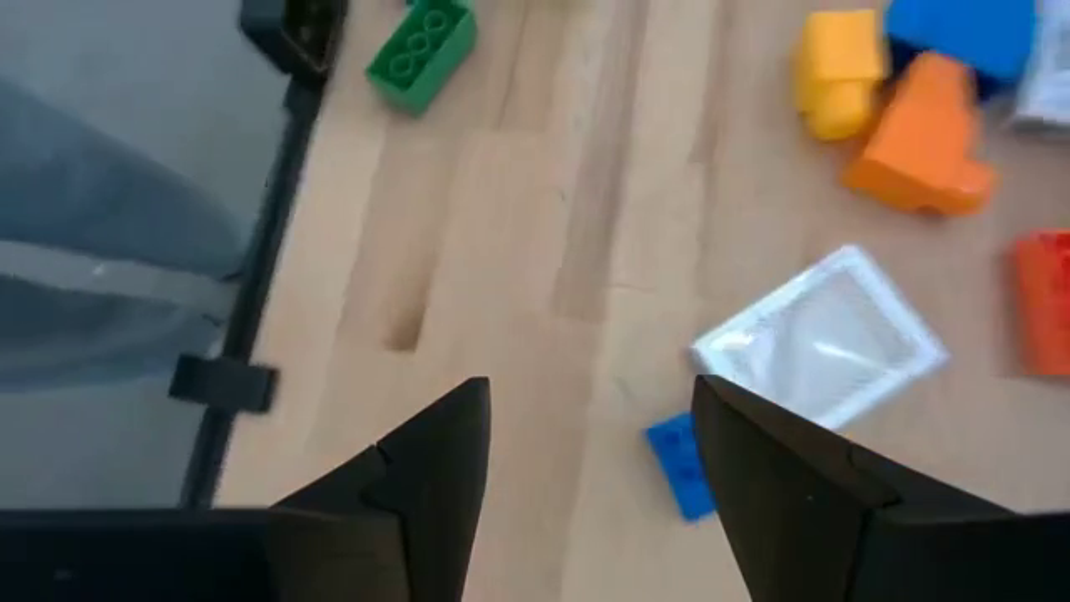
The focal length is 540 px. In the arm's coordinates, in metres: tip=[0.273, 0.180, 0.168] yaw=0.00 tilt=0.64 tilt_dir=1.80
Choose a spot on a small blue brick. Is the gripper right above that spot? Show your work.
Small blue brick: pixel (679, 465)
Where the gripper would land: (614, 426)
Error right in the picture ≈ 0.028 m
Error up in the picture ≈ -0.018 m
Picture right, in the arm's axes = (cos(yaw), sin(yaw)) = (cos(0.00), sin(0.00)) = (1.000, 0.000)
Picture up, in the arm's axes = (-sin(yaw), cos(yaw)) = (0.000, 1.000)
Move = error right × picture right + error up × picture up = 0.028 × (1.000, 0.000) + (-0.018) × (0.000, 1.000) = (0.028, -0.018) m
Goal = tip + move = (0.273, 0.180) + (0.028, -0.018) = (0.301, 0.162) m
Distance to move = √(0.028² + (-0.018)²) = 0.033 m
Lined up (within 0.02 m)? 0.033 ≥ 0.02, so no
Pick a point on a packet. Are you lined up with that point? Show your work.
Packet: pixel (821, 350)
Where the gripper would land: (614, 426)
Error right in the picture ≈ 0.096 m
Error up in the picture ≈ 0.033 m
Picture right, in the arm's axes = (cos(yaw), sin(yaw)) = (cos(0.00), sin(0.00)) = (1.000, 0.000)
Picture up, in the arm's axes = (-sin(yaw), cos(yaw)) = (0.000, 1.000)
Move = error right × picture right + error up × picture up = 0.096 × (1.000, 0.000) + 0.033 × (0.000, 1.000) = (0.096, 0.033) m
Goal = tip + move = (0.273, 0.180) + (0.096, 0.033) = (0.369, 0.213) m
Distance to move = √(0.096² + 0.033²) = 0.102 m
Lined up (within 0.02 m)? 0.102 ≥ 0.02, so no
